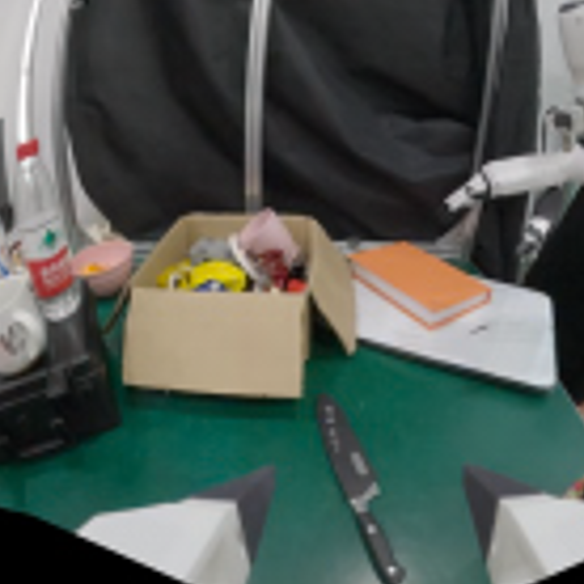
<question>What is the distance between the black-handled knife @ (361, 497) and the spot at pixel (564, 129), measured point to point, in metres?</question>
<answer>About 0.491 m apart.</answer>
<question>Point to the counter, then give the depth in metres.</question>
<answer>(501, 429), 0.395 m</answer>
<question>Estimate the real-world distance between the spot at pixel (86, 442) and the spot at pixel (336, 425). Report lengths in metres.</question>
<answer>I'd say 0.328 m.</answer>
